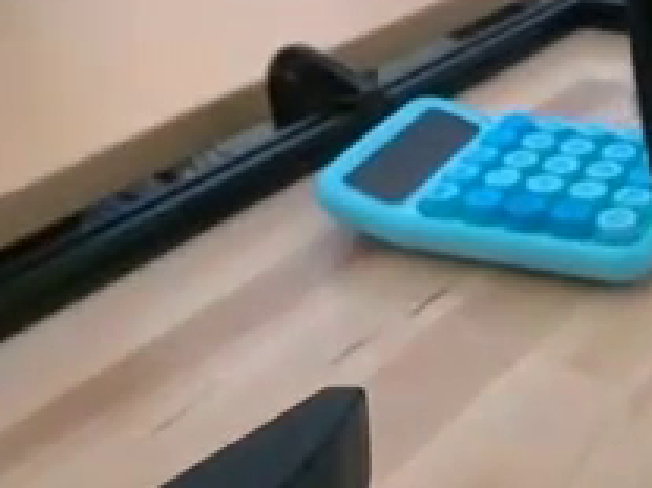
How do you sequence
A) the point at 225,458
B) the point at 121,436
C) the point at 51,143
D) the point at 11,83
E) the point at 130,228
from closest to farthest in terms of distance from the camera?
the point at 225,458 < the point at 121,436 < the point at 130,228 < the point at 51,143 < the point at 11,83

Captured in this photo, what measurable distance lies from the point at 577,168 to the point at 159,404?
196mm

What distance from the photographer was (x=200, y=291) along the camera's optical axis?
44.8cm

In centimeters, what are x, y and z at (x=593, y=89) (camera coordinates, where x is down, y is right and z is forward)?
(-9.1, 15.6, 58.1)

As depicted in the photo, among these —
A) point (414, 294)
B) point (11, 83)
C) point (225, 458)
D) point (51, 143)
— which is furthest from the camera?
point (11, 83)

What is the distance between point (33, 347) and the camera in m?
0.431

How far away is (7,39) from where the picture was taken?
76.9 cm

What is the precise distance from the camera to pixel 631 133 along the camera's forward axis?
45.4 cm

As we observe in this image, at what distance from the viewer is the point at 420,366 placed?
375mm

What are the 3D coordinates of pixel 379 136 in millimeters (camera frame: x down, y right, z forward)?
(-51, 27, 489)

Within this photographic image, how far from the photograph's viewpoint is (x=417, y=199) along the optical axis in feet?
1.449

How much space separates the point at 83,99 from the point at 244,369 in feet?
0.970

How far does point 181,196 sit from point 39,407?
0.449ft

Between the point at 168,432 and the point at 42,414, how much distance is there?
0.052 m

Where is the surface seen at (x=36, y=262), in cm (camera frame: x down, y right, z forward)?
(0.8, -11.8, 46.1)

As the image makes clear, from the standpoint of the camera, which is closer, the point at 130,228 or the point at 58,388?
the point at 58,388

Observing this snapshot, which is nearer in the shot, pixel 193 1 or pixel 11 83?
pixel 11 83

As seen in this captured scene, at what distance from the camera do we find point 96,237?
477 millimetres

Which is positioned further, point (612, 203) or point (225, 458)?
point (612, 203)

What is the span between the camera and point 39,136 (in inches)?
23.33

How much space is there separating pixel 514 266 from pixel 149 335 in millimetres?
149

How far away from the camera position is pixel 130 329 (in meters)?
0.431

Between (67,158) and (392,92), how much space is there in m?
0.170
